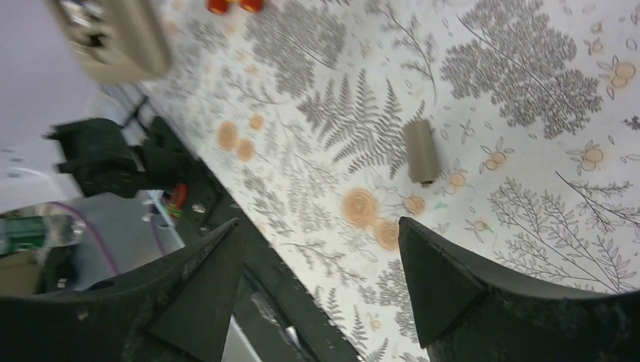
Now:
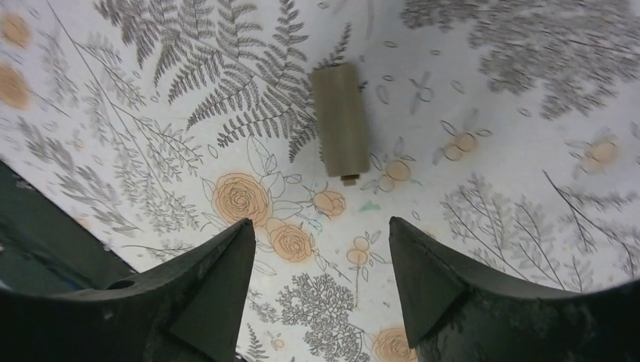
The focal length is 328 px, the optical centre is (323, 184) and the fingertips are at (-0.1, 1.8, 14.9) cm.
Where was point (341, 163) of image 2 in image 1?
[420, 175]
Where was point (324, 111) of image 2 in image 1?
[410, 146]
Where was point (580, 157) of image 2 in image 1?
[578, 160]
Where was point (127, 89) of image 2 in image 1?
[303, 145]
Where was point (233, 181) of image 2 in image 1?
[355, 194]
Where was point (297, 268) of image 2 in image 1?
[392, 255]
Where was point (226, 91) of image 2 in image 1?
[356, 141]
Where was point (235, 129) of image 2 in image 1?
[359, 162]
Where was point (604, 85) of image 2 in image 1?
[579, 115]
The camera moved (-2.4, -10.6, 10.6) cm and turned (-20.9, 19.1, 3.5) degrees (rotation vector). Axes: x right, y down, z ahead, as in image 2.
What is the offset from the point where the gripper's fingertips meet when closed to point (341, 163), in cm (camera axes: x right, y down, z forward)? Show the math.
Match in image 1: (420, 175)
Lens distortion: small
With the camera's turn undone = (420, 175) rotated by (20.9, -19.1, -3.5) degrees = (305, 47)
Parallax in y = 47 - 163 = -116 px
Pixels from centre = 47 - 184 = -137 px
Depth = (focal length * move down - pixels from centre * move ahead) / parallax = (328 * (-10.6) - (-137) * 10.6) / (-116) = (-3476.8 - (-1452.2)) / (-116) = -2024.6 / (-116) = 17.5 cm
Right of the camera = (x - centre x) * depth / focal length = (341 - 323) * 17.5 / 328 = 1.0 cm
Down from the camera = (y - centre y) * depth / focal length = (163 - 184) * 17.5 / 328 = -1.1 cm
From the fingertips = (right, down, depth) - fingertips = (1.0, -1.1, 17.5) - (-0.1, 1.8, 14.9) = (1.1, -2.9, 2.6) cm
Between the fingers? no
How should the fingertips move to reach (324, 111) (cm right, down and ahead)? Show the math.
Match in image 1: (410, 146)
Lens distortion: small
With the camera's turn undone = (410, 146) rotated by (20.9, -19.1, -3.5) degrees = (294, 13)
Parallax in y = 13 - 111 = -98 px
Pixels from centre = 13 - 184 = -171 px
Depth = (focal length * move down - pixels from centre * move ahead) / parallax = (328 * (-10.6) - (-171) * 10.6) / (-98) = (-3476.8 - (-1812.6)) / (-98) = -1664.2 / (-98) = 17.0 cm
Right of the camera = (x - centre x) * depth / focal length = (324 - 323) * 17.0 / 328 = 0.1 cm
Down from the camera = (y - centre y) * depth / focal length = (111 - 184) * 17.0 / 328 = -3.8 cm
From the fingertips = (right, down, depth) - fingertips = (0.1, -3.8, 17.0) - (-0.1, 1.8, 14.9) = (0.2, -5.6, 2.1) cm
Between the fingers? no
